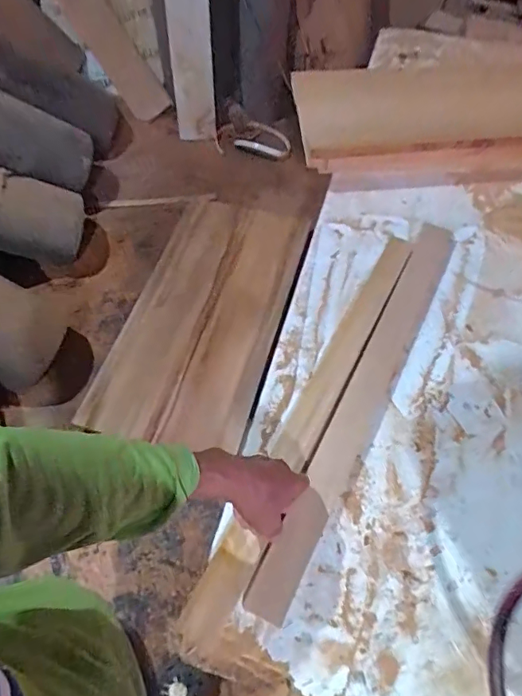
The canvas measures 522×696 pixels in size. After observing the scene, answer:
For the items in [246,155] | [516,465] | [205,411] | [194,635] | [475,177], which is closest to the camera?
[194,635]

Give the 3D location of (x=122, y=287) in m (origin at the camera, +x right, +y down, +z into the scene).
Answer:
(-0.563, -0.244, 2.032)

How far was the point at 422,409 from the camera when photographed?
28.52 inches

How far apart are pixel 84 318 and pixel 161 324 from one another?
32.4cm

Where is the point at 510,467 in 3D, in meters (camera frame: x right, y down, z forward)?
(0.338, 0.162, 0.679)

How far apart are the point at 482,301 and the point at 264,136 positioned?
1.616 meters

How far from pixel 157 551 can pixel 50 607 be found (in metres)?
0.965

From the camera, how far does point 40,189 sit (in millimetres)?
2091

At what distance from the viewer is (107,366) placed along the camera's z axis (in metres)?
1.672

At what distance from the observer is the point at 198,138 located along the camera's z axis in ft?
7.384

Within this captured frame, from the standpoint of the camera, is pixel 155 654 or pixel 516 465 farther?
pixel 155 654

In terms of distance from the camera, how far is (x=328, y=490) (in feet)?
2.133

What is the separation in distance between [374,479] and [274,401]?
0.174 m

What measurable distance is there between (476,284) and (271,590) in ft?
1.921

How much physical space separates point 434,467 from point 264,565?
0.262 m

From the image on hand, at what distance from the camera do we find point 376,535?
0.630m

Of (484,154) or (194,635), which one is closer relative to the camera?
(194,635)

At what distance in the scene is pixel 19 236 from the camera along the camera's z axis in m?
2.093

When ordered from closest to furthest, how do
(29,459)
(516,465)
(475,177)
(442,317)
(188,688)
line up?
(29,459)
(516,465)
(442,317)
(475,177)
(188,688)

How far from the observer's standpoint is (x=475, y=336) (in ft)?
2.588

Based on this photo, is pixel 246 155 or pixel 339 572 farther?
pixel 246 155

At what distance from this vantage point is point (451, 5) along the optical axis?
2.036 m

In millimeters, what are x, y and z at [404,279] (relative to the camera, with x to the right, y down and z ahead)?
(238, -114, 830)
